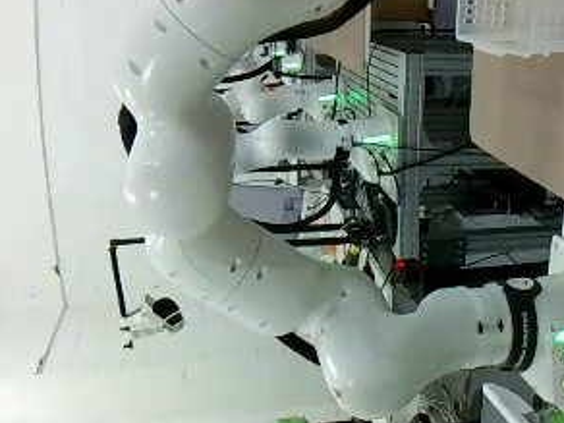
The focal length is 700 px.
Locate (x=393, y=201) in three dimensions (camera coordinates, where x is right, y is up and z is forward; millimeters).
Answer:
(312, 29, 1965)

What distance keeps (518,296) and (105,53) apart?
13.233 ft

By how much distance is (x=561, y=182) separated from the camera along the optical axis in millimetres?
730

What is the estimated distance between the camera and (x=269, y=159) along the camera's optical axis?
6.770 ft

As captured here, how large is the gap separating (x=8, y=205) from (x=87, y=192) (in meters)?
0.555

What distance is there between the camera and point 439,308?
847 millimetres

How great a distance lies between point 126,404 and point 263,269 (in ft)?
10.271

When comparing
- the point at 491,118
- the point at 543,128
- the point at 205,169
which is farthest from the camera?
the point at 491,118

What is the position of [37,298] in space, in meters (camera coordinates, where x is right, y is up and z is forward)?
(-1.713, -0.572, 4.665)

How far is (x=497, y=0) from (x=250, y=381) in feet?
10.655

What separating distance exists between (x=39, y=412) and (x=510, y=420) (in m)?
3.093

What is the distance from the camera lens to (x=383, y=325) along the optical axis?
802 mm

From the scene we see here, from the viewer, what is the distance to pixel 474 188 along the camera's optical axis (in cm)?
235.5

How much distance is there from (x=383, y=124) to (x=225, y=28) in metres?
1.441

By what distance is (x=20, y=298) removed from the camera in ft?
15.208

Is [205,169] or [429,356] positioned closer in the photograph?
[205,169]

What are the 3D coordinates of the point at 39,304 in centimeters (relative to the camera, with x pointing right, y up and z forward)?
(-169.9, -61.2, 466.3)

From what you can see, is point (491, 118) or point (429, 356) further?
point (491, 118)

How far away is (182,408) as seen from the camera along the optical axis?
357.1cm

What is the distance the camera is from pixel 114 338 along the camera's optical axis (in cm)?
422.8

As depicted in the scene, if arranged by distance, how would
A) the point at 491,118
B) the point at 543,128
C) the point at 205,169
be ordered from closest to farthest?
the point at 205,169 → the point at 543,128 → the point at 491,118

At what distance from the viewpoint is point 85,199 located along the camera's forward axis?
4614 mm
